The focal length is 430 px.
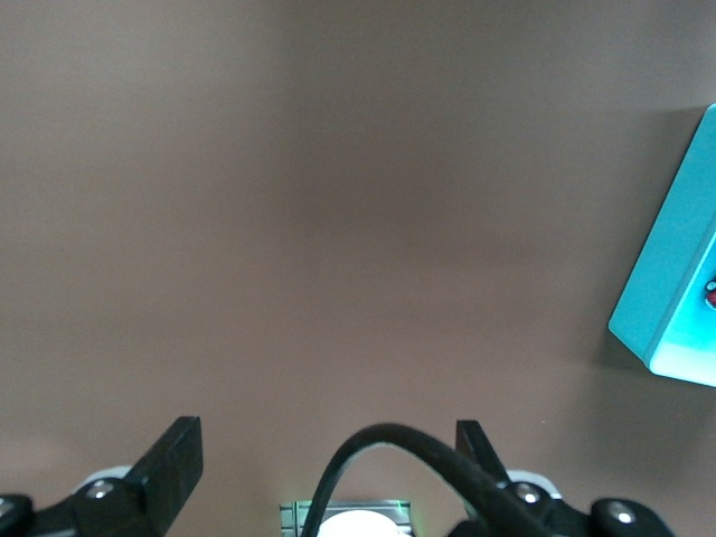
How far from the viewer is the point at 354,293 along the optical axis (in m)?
0.552

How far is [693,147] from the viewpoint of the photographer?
19.98 inches

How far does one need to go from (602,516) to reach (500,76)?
0.482 m

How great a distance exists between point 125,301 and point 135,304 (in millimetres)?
13

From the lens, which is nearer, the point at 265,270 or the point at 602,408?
the point at 265,270

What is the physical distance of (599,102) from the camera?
49.5 cm

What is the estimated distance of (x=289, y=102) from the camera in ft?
1.570

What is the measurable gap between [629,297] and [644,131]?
0.674ft

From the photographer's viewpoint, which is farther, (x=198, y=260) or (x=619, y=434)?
(x=619, y=434)

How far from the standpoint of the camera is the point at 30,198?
1.628 ft

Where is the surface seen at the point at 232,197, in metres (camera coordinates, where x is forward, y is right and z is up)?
(0.507, -0.151, 0.085)

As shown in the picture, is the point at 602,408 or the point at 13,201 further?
the point at 602,408

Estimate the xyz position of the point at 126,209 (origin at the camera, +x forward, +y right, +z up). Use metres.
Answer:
(0.506, -0.275, 0.071)

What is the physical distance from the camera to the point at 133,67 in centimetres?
46.0

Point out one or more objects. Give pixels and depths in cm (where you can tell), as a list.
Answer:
- red beetle toy (712, 293)
- black cable (389, 434)
- blue box (672, 302): 48.0 cm

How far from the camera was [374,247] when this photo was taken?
1.754 feet

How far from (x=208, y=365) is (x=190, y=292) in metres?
0.104

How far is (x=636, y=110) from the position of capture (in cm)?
49.9
